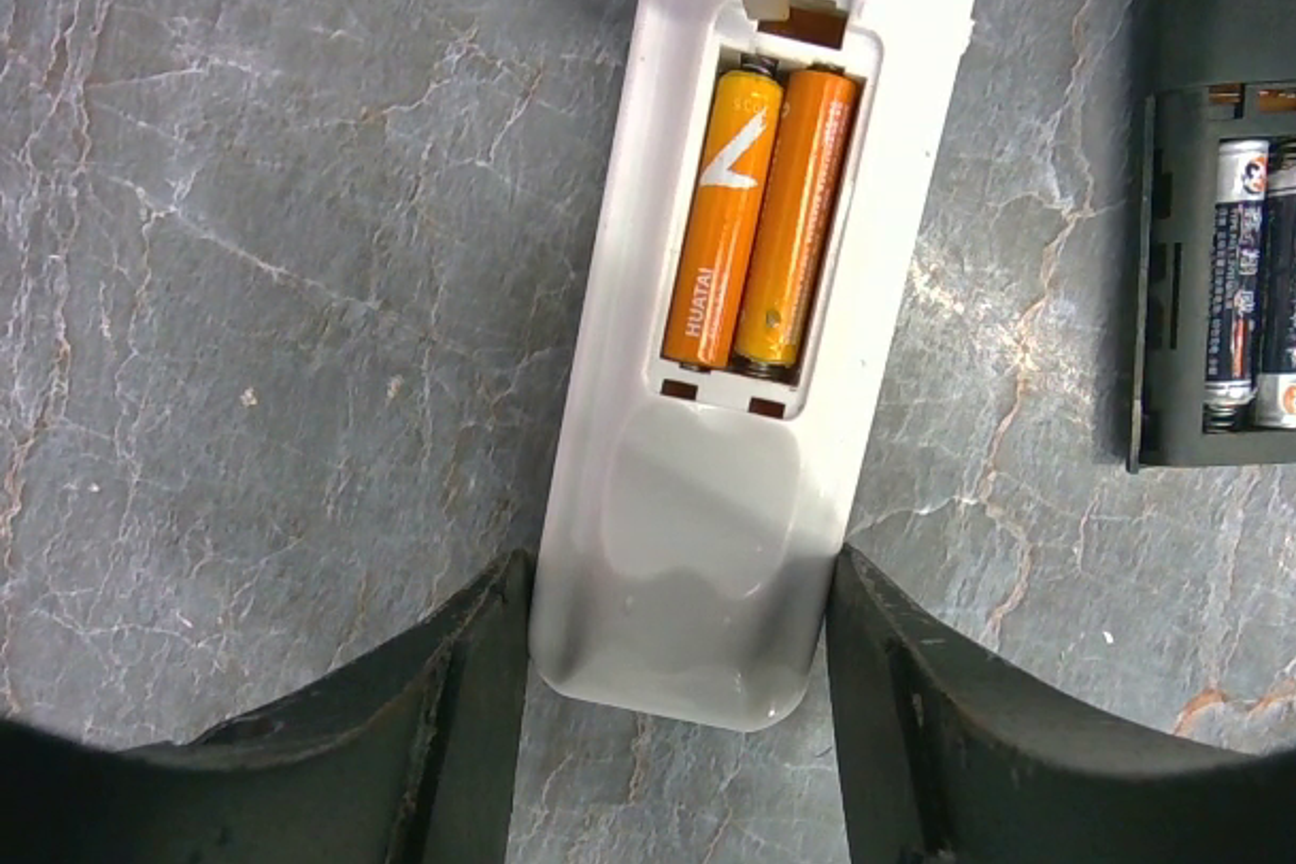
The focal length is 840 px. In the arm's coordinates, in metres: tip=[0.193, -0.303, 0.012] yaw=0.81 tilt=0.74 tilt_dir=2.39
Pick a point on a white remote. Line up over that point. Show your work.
White remote: pixel (703, 507)
Spot straight below the gripper: (680, 575)
Offset right in the image ≈ 0.004 m
Offset up in the image ≈ 0.015 m
Image right, in the arm's axes = (cos(yaw), sin(yaw)) = (cos(0.81), sin(0.81)) = (0.689, 0.724)
Image up, in the arm's axes = (-sin(yaw), cos(yaw)) = (-0.724, 0.689)
Move = offset right · image right + offset up · image up = 0.004 · (0.689, 0.724) + 0.015 · (-0.724, 0.689) = (-0.008, 0.013) m
Target = tip + move = (0.193, -0.303) + (-0.008, 0.013) = (0.185, -0.290) m
Distance to move = √((-0.008)² + 0.013²) = 0.015 m
Already lined up (within 0.02 m)? 0.015 < 0.02, so yes
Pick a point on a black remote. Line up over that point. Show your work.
Black remote: pixel (1171, 271)
Spot straight below the gripper: (680, 575)
Offset right in the image ≈ 0.080 m
Offset up in the image ≈ 0.051 m
Image right, in the arm's axes = (cos(yaw), sin(yaw)) = (cos(0.81), sin(0.81)) = (0.689, 0.724)
Image up, in the arm's axes = (-sin(yaw), cos(yaw)) = (-0.724, 0.689)
Move = offset right · image right + offset up · image up = 0.080 · (0.689, 0.724) + 0.051 · (-0.724, 0.689) = (0.018, 0.093) m
Target = tip + move = (0.193, -0.303) + (0.018, 0.093) = (0.211, -0.210) m
Distance to move = √(0.018² + 0.093²) = 0.095 m
Already lined up (within 0.02 m)? 0.095 ≥ 0.02, so no
